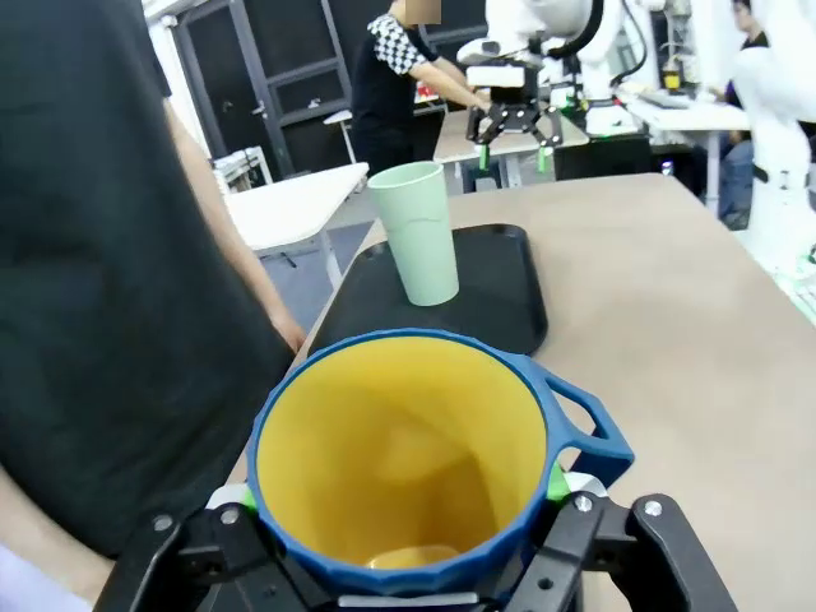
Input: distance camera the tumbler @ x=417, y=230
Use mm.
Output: about 509 mm
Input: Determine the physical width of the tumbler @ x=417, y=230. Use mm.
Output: about 72 mm
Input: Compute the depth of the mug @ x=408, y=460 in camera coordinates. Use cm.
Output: about 15.7 cm
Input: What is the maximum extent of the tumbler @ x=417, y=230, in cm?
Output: about 17.6 cm
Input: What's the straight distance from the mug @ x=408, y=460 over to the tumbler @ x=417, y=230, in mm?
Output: about 380 mm
